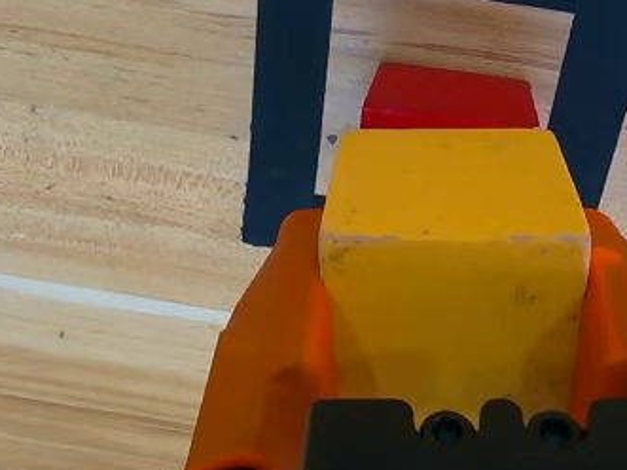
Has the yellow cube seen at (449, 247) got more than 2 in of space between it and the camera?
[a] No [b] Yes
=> [b]
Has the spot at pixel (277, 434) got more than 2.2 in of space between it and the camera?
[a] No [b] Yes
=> [b]
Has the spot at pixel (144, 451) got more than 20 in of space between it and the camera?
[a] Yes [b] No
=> [b]
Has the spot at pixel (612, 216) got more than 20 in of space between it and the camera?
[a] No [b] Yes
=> [a]
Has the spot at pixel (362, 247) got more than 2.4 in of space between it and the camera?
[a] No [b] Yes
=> [b]
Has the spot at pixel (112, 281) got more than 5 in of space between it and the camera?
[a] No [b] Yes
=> [b]
